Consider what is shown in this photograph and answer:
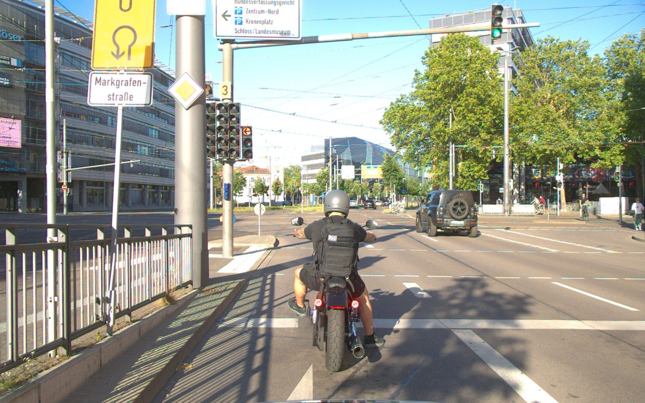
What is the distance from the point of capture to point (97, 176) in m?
78.5

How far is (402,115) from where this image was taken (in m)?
64.9

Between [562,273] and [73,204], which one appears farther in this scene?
[73,204]

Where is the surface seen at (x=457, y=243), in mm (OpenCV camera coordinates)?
(4672, 1550, 19489)

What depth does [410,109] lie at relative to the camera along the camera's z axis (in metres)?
61.4

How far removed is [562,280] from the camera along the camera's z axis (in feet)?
35.2

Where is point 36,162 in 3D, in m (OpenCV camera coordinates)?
(-38.88, -4.59, 72.32)

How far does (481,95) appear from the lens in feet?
195

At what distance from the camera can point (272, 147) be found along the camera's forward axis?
44.2 m

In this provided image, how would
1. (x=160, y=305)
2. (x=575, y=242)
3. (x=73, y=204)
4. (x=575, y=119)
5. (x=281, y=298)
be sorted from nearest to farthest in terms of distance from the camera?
(x=160, y=305) < (x=281, y=298) < (x=575, y=242) < (x=575, y=119) < (x=73, y=204)

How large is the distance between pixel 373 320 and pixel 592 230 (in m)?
25.0

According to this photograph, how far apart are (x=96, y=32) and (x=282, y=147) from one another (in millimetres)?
39112

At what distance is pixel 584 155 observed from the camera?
60738 millimetres

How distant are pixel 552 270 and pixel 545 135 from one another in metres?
52.1

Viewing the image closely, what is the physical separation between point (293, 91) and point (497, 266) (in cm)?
1192

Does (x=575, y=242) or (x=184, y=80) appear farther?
(x=575, y=242)

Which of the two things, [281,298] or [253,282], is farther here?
[253,282]

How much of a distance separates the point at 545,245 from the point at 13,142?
6548 centimetres

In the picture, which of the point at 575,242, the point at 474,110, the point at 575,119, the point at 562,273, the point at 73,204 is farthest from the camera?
the point at 73,204

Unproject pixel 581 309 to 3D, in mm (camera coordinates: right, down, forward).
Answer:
(3662, 1538, 7843)

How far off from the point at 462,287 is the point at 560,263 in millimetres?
5270

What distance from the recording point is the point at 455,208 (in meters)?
21.4

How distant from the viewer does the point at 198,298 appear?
784 centimetres
